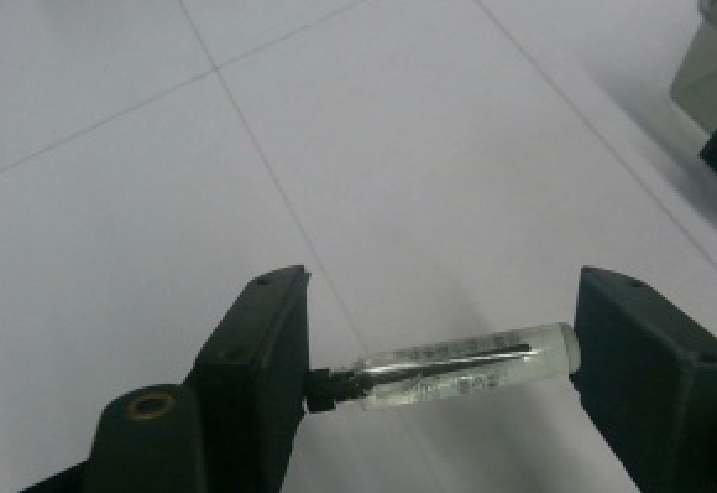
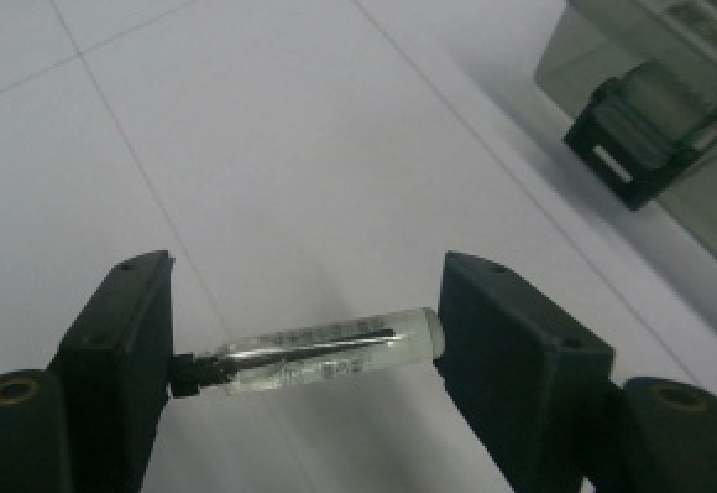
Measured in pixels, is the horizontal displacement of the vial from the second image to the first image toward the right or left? Right
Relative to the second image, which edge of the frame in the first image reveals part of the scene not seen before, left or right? Left
